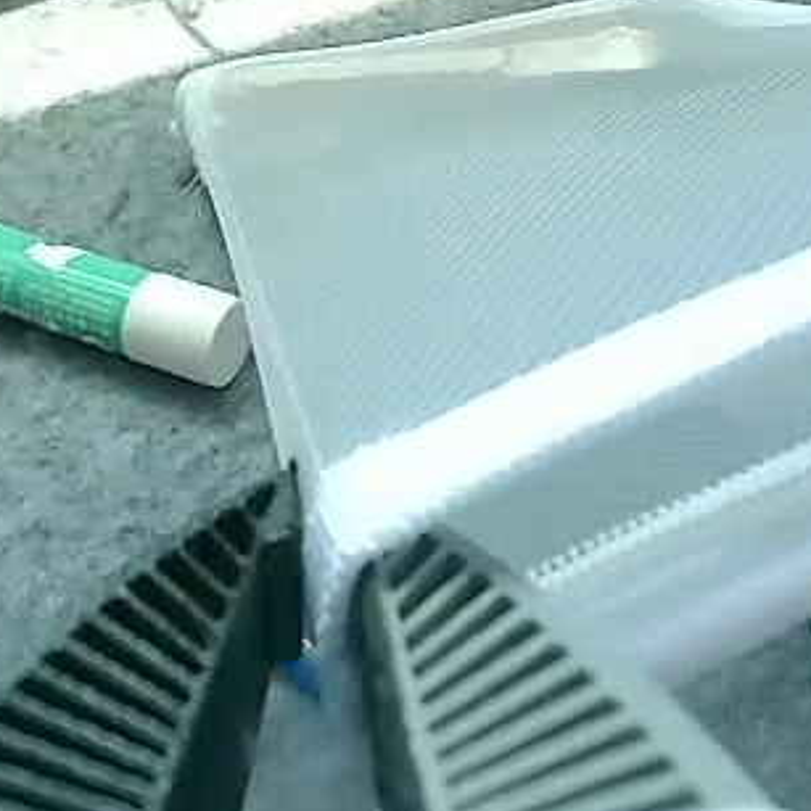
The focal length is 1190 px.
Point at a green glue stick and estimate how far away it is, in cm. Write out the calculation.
Location: (173, 323)
Opposite edges: (65, 333), (91, 255)
Size in the image = √((91 − 65)² + (333 − 255)²) = 82 px
Real size ≈ 1.8 cm
Depth = focal length × real size / size in the image = 1190 × 1.8 / 82 = 26.1 cm
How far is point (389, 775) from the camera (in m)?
0.094
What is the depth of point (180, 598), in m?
0.102
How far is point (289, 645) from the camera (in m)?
0.115
